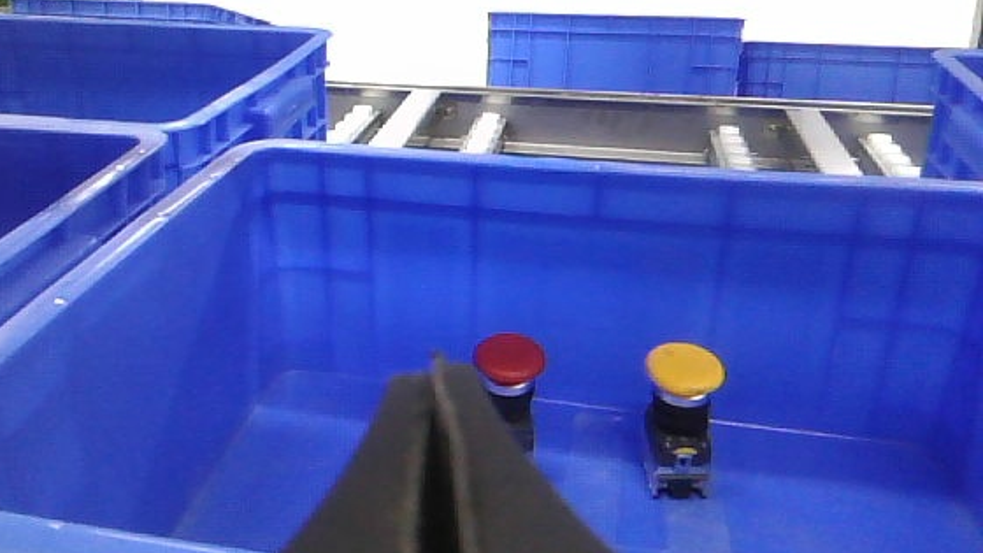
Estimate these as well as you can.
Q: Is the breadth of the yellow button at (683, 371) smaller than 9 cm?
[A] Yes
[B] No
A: A
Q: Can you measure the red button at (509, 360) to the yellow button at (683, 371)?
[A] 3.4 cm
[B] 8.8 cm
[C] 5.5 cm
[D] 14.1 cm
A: B
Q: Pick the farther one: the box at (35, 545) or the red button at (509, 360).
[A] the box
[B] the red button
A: B
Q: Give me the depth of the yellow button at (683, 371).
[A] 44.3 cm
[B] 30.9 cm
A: A
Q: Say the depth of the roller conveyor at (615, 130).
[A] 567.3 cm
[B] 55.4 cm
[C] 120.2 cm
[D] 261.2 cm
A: C
